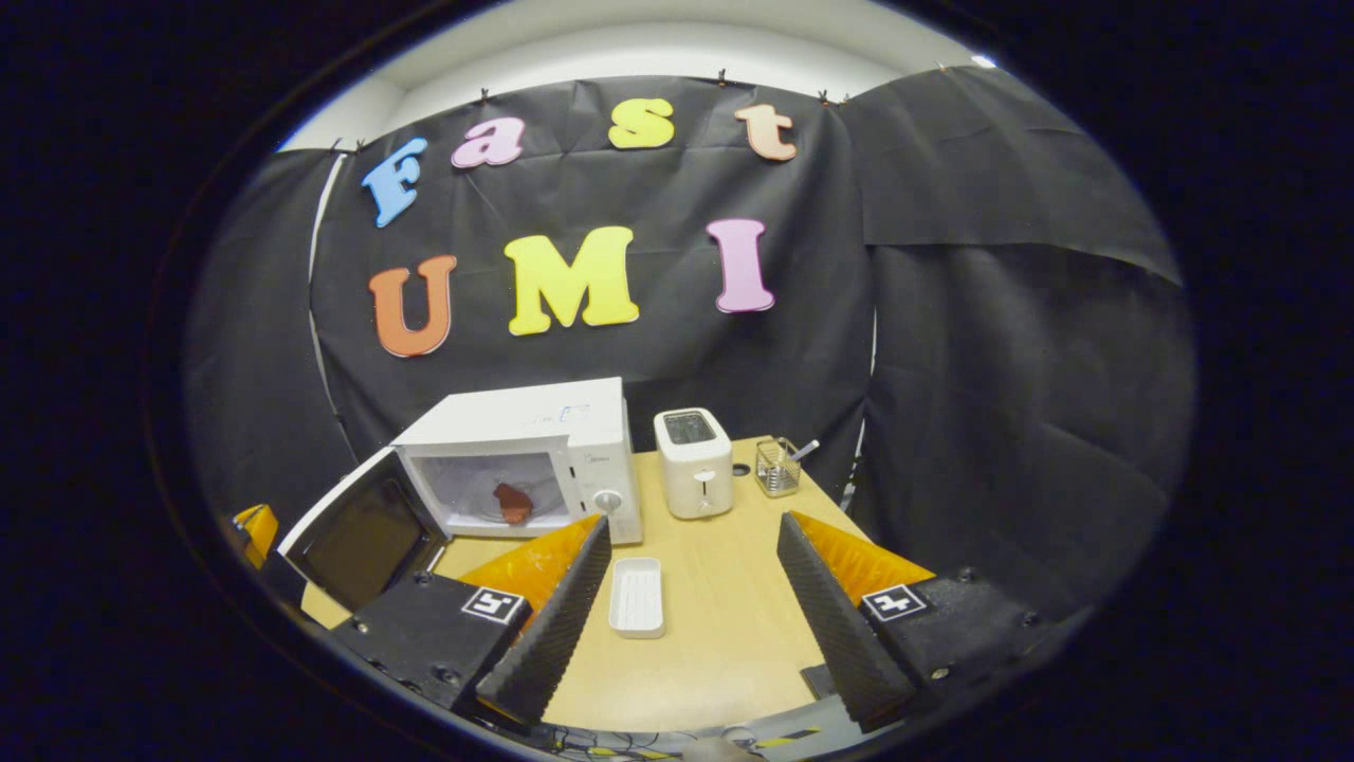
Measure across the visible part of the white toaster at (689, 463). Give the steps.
Physical span ≈ 12.7 cm
Edges: (662, 468), (732, 457)
Span in the image = √((732 − 662)² + (468 − 457)²) = 71 px
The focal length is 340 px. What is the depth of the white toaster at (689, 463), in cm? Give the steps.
Distance from the camera = focal length × physical span ÷ span in the image = 340 × 12.7 ÷ 71 = 60.8 cm
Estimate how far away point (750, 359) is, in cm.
97.3
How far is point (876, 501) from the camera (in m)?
1.065
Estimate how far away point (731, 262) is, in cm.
87.1
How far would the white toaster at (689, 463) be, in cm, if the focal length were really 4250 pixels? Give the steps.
Distance from the camera = focal length × physical span ÷ span in the image = 4250 × 12.7 ÷ 71 = 760.2 cm
